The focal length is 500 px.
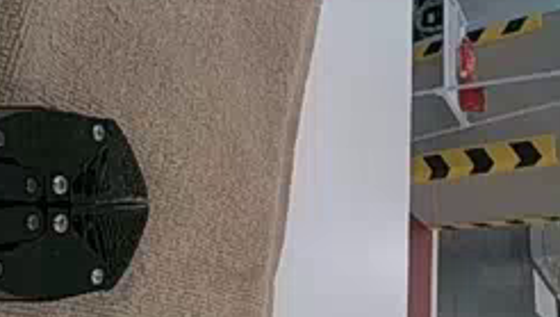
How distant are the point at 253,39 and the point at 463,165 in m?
2.001

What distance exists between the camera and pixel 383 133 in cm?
47.3

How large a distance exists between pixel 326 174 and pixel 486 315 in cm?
401.2

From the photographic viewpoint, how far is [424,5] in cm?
262.0

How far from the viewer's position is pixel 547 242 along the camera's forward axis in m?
6.103

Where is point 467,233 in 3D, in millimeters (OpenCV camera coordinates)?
(1451, 578, 3691)

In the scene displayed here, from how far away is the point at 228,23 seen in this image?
30.1 centimetres

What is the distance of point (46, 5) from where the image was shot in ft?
0.705

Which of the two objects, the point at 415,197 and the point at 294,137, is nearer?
the point at 294,137

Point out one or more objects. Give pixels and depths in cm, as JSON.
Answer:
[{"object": "tan towel", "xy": [199, 67], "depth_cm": 27.8}]

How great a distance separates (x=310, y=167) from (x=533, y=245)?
670.7 cm

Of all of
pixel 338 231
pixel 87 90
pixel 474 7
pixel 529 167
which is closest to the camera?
pixel 87 90

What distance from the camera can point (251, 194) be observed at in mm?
291

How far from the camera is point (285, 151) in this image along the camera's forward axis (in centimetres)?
31.9

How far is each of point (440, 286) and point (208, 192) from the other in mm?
3009

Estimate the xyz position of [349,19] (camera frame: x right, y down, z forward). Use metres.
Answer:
(0.063, -0.124, 0.454)

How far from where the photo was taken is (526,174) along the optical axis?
2072 mm

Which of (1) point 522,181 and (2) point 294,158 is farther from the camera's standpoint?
(1) point 522,181
